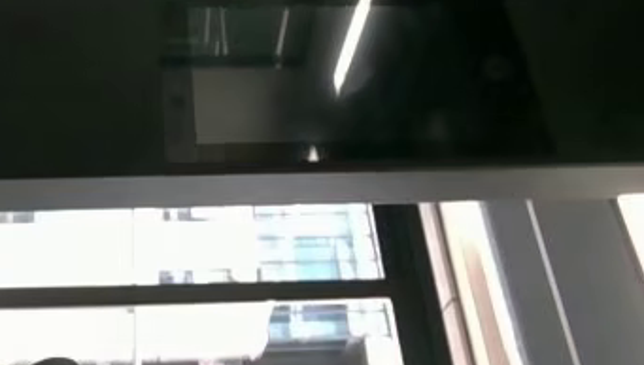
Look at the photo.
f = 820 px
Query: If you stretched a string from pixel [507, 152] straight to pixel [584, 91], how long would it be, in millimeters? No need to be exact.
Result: about 71 mm
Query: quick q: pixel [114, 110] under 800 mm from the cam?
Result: yep
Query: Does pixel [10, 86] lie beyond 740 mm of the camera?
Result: nope
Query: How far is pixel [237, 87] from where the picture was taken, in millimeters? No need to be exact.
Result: about 466 mm
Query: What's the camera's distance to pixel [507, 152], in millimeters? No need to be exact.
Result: about 483 mm
